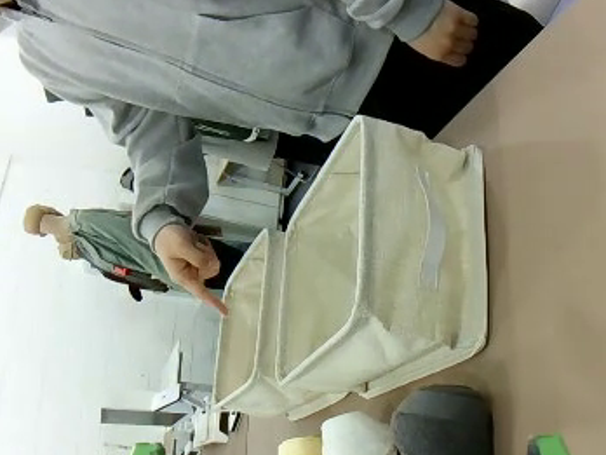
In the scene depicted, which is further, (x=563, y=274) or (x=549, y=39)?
(x=549, y=39)

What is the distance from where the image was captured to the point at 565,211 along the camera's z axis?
18.92 inches

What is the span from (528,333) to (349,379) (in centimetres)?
23.2

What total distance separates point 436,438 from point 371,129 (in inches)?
11.26

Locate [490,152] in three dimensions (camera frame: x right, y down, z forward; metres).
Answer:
(0.186, -0.077, 0.613)

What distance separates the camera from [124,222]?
8.605 ft

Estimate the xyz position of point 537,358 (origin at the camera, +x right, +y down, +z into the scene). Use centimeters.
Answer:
(18.6, 10.3, 47.3)

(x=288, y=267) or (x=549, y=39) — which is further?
(x=288, y=267)

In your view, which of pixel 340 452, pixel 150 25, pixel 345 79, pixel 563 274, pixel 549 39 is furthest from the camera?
pixel 345 79

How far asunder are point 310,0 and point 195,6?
14.1 cm

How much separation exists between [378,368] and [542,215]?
224 mm

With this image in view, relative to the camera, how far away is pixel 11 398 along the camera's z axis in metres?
4.924

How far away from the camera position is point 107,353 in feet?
18.287

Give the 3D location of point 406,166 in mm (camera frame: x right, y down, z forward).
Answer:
(96, -58, 586)

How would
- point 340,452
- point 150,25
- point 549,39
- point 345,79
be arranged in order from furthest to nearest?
point 345,79 > point 150,25 > point 340,452 > point 549,39

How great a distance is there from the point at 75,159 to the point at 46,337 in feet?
6.524

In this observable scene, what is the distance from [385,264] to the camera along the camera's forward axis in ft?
1.756

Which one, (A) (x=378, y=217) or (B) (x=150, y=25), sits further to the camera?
(B) (x=150, y=25)

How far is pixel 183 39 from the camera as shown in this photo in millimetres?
744

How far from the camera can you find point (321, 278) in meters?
0.811

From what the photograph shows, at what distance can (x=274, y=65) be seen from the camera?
0.778 meters

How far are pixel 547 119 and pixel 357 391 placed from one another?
0.408 m

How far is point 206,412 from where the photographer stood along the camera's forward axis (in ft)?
8.350
